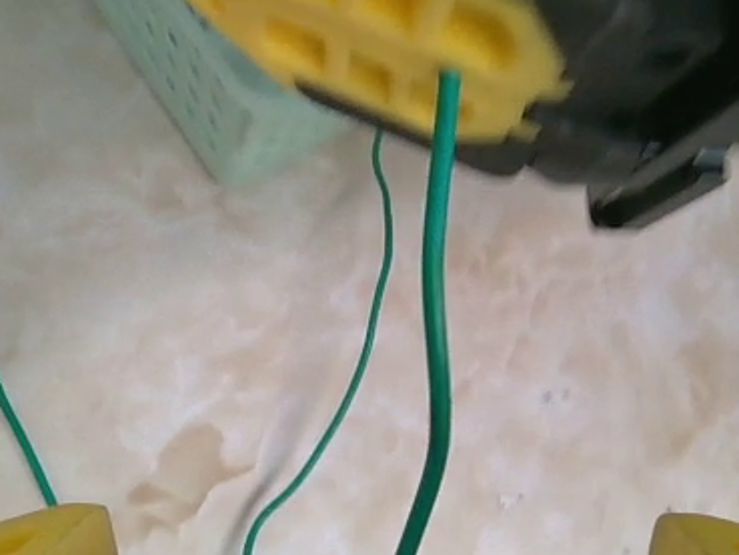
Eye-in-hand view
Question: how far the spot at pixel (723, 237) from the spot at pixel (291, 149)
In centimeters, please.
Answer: 23.6 cm.

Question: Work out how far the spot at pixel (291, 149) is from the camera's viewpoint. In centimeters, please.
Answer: 32.6 cm.

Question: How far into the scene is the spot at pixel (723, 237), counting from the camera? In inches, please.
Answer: 16.2 in.

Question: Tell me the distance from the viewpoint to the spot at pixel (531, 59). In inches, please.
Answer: 3.8 in.

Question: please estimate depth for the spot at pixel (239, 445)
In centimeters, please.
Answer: 29.8 cm.

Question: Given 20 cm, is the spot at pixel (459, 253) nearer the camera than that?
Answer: No.

